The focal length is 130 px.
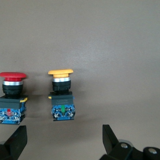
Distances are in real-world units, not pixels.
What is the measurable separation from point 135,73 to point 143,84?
0.084 feet

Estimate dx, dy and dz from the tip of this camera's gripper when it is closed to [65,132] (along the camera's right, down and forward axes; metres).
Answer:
(-0.006, 0.032, 0.061)

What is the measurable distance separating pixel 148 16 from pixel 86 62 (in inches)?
5.30

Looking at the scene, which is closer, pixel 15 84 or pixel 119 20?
pixel 15 84

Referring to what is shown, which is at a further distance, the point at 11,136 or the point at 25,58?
the point at 25,58

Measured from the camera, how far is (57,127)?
0.222 metres

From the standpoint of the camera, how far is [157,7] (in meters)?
0.229

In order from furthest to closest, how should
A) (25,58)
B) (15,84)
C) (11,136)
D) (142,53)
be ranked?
(142,53), (25,58), (15,84), (11,136)

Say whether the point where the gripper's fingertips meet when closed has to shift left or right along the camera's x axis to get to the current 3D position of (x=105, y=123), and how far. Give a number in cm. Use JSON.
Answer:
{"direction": "right", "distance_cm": 6.5}

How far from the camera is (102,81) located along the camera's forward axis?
0.226 metres

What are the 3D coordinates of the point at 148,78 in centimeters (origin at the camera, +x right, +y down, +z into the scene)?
(12.1, -0.3, 23.4)

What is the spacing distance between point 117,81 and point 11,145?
7.15 inches

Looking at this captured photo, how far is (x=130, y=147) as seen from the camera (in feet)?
0.342

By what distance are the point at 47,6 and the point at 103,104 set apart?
7.52 inches

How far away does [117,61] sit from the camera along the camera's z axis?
8.93 inches

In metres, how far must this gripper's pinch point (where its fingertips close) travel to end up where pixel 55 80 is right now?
0.070

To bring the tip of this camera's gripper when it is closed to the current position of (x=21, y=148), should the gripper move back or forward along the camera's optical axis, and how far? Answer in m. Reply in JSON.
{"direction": "back", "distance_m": 0.034}

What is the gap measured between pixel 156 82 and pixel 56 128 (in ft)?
0.644

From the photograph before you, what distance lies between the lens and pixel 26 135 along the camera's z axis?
0.146 m

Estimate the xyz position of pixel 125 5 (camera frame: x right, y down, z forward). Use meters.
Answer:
(0.078, -0.126, 0.223)

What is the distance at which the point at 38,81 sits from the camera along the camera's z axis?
21.5 cm

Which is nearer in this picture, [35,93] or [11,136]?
[11,136]

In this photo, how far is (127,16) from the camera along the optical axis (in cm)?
22.4

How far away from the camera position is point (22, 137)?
134 millimetres

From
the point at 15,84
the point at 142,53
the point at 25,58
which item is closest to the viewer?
the point at 15,84

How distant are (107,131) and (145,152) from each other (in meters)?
0.040

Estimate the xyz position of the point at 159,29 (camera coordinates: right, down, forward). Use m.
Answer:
(0.139, -0.088, 0.231)
